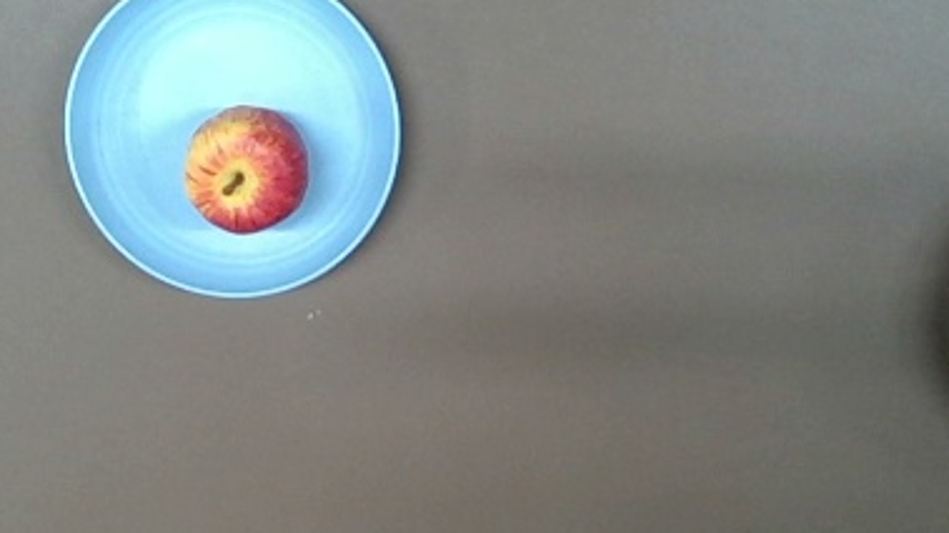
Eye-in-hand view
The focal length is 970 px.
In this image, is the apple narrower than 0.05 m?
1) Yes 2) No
2) No

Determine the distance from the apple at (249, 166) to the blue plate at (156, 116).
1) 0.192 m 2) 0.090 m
2) 0.090 m

